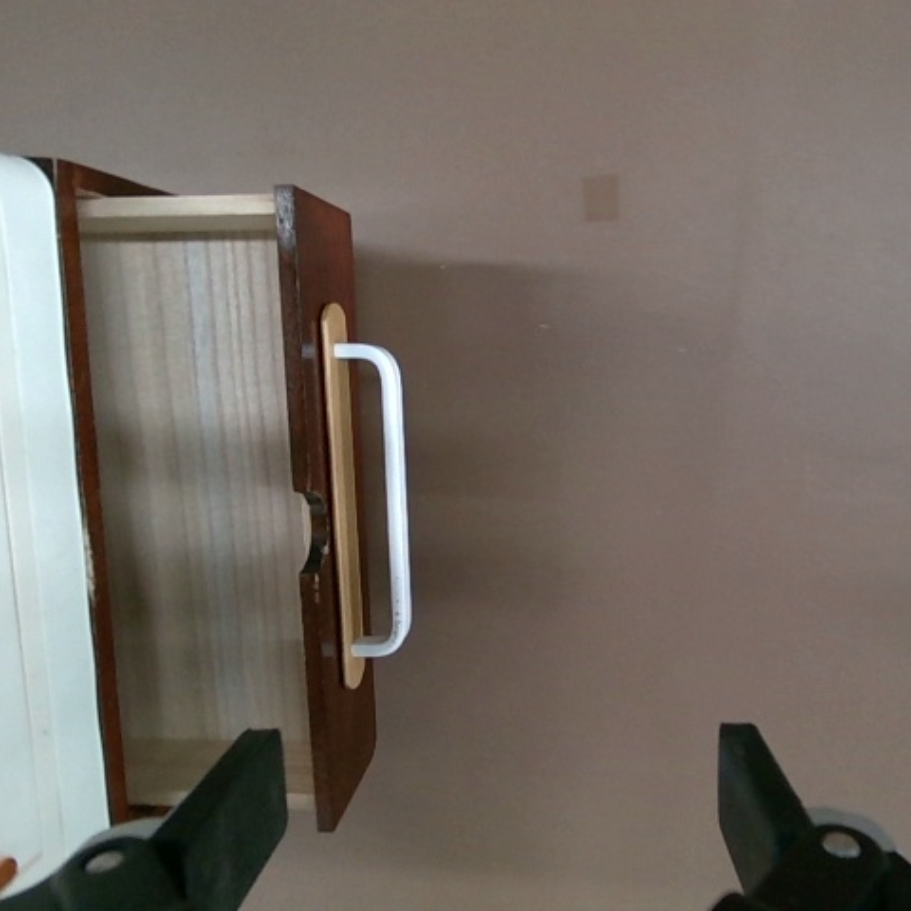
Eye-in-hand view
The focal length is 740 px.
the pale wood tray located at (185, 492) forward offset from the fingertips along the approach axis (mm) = 241
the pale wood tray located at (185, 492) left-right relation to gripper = left
